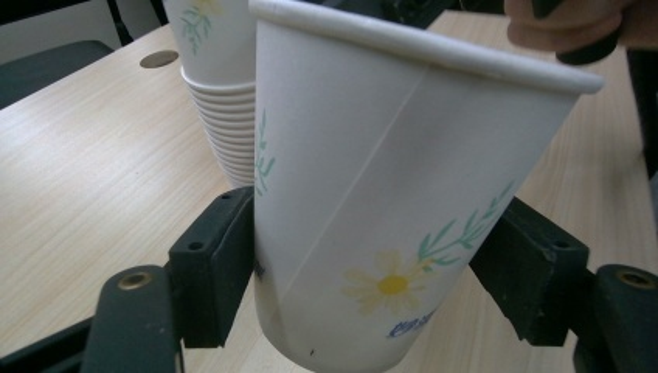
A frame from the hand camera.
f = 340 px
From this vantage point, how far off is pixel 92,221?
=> About 251 mm.
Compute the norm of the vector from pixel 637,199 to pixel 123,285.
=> About 301 mm.
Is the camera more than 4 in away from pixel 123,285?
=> No.
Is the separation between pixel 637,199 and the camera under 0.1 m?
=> No.
